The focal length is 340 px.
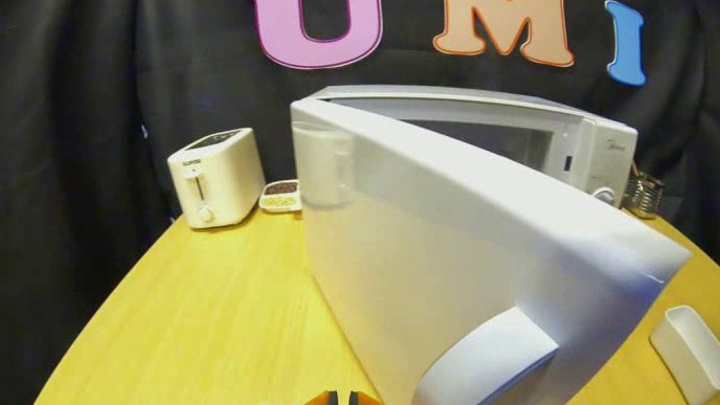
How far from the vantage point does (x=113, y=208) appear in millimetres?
579

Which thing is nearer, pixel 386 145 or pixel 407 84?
pixel 386 145

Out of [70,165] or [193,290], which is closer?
[193,290]

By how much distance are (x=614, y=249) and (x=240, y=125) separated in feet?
2.561

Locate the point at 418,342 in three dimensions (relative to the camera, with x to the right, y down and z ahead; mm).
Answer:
(34, 89, 173)

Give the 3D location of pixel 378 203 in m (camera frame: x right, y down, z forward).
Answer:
(0.011, 0.001, 0.201)

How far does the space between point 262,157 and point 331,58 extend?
0.311 meters

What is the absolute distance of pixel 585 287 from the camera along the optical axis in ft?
0.268

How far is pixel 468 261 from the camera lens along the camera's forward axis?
0.130m

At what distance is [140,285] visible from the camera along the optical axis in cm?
40.2

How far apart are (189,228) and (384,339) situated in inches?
19.37

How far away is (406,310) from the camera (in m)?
0.183

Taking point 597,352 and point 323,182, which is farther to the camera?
point 323,182

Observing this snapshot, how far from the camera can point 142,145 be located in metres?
0.670

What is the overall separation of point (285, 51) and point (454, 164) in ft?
2.197

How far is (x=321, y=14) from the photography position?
619mm

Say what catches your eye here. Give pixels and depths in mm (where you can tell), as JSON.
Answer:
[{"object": "handle", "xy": [482, 370], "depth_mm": 92}, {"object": "white dish", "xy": [693, 355]}, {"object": "small snack tray", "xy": [279, 195], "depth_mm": 626}, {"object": "white microwave", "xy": [572, 147], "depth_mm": 354}, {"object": "white toaster", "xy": [215, 177], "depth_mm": 524}, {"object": "wooden table", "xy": [196, 355], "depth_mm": 286}]

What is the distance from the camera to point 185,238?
0.536 metres
